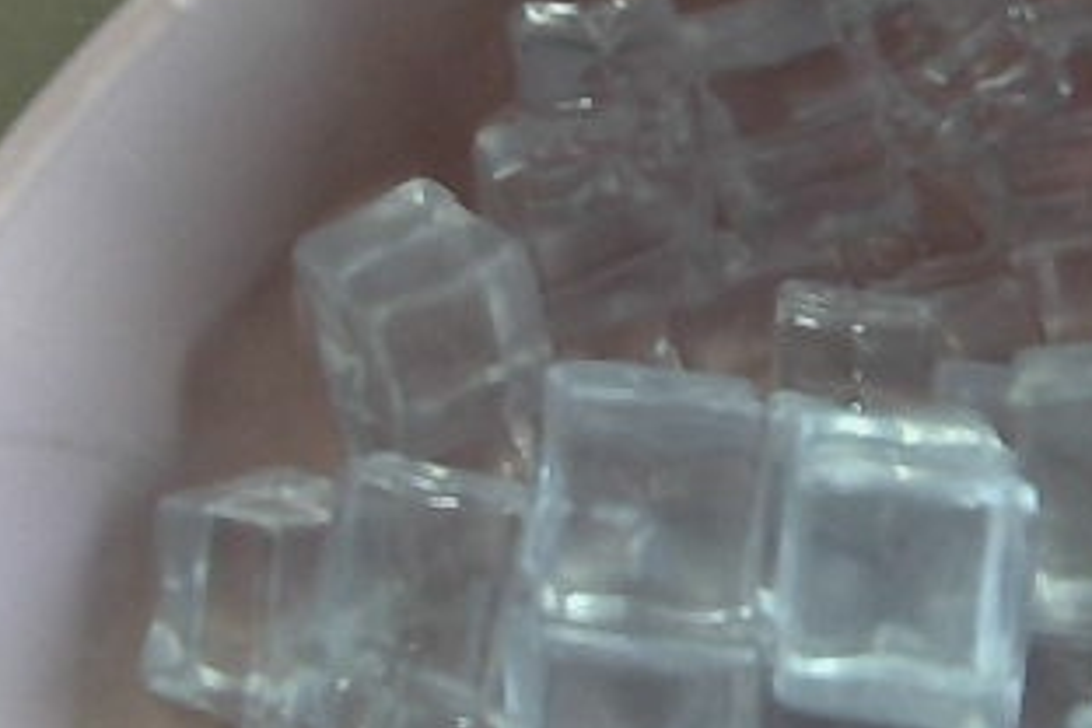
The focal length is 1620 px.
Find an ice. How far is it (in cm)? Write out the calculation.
Position in the image: (901, 586)
Edges: (886, 724), (905, 416)
Size in the image = sqrt((905 - 886)**2 + (724 - 416)**2) = 309 px
Physical size ~ 2.8 cm
Distance from the camera = focal length * physical size / size in the image = 1620 * 2.8 / 309 = 14.7 cm
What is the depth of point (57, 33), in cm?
22.4
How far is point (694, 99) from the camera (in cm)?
17.8
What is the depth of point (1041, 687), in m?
0.17
